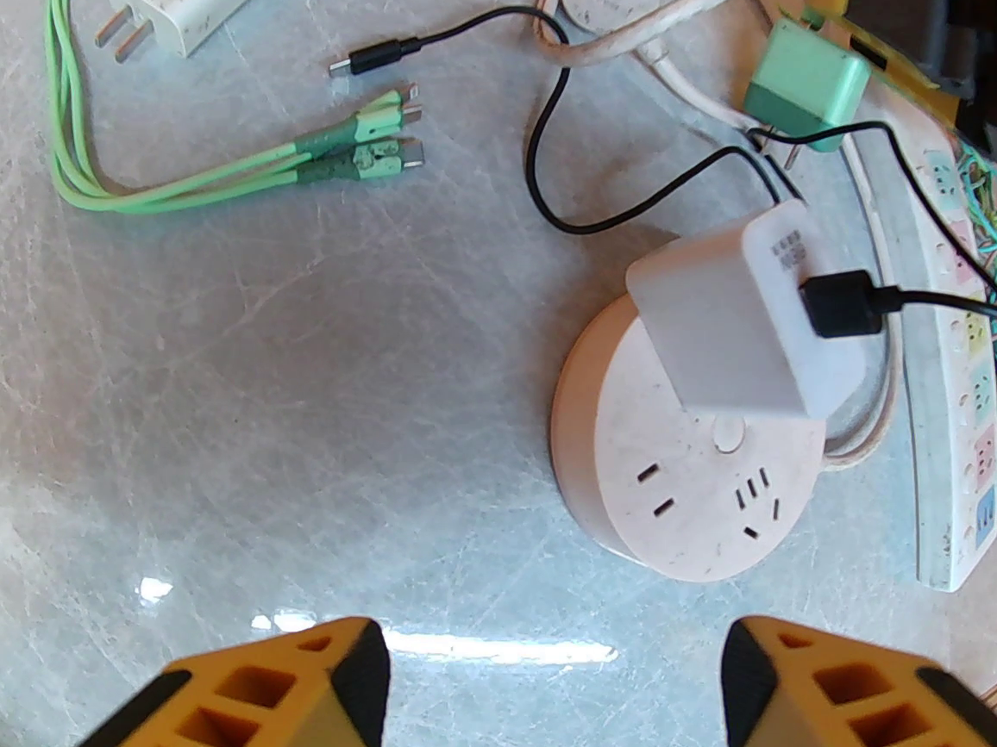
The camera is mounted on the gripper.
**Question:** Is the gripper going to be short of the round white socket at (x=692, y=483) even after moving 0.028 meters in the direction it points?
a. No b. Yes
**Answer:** b

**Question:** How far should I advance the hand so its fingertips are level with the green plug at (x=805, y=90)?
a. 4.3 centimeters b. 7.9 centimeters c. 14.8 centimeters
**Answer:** c

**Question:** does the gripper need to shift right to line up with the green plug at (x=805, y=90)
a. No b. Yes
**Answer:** b

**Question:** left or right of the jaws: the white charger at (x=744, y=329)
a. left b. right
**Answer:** b

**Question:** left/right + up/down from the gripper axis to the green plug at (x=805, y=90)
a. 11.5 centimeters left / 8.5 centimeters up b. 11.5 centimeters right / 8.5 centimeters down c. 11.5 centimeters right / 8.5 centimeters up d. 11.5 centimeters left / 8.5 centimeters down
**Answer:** c

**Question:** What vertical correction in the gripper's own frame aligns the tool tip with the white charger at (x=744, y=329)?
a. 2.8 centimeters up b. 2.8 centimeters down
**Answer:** a

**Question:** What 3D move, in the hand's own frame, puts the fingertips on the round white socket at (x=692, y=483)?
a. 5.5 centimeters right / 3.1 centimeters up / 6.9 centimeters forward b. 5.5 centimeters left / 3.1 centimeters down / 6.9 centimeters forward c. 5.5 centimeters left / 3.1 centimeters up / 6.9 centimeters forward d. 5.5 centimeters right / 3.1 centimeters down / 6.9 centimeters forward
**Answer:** d

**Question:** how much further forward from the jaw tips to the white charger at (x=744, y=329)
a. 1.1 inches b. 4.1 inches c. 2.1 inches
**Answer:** c

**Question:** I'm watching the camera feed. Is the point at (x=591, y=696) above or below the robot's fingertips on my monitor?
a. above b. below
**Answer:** b

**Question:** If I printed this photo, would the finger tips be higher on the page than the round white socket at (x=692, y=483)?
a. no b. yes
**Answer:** a

